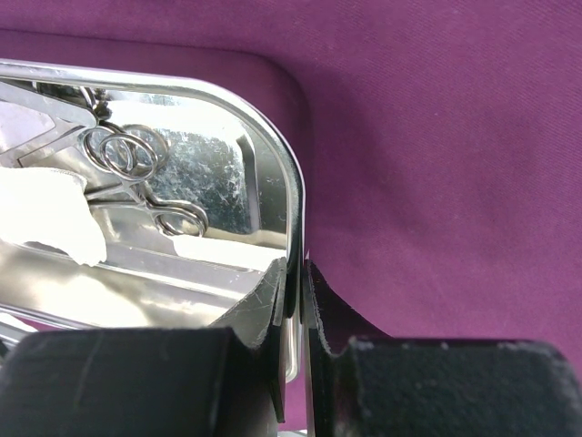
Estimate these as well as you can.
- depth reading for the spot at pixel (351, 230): 16.0 cm
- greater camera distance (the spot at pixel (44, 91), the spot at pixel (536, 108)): the spot at pixel (44, 91)
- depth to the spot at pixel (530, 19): 9.4 cm
